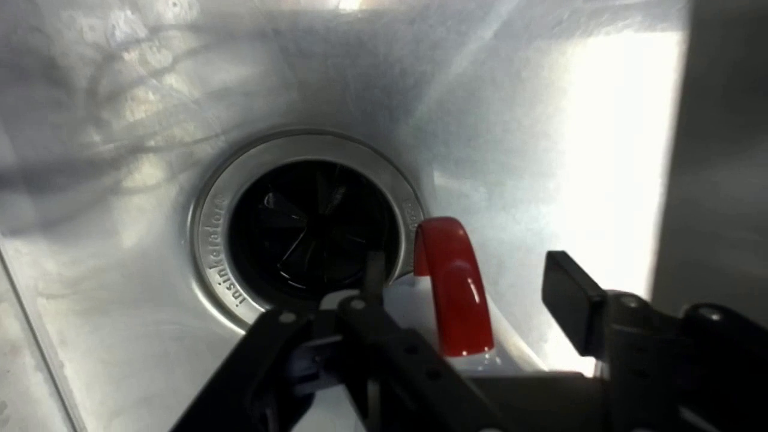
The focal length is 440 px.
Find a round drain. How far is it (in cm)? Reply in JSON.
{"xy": [310, 203], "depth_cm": 21.9}
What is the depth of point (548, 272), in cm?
16.3
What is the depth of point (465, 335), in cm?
13.4
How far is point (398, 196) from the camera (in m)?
0.214
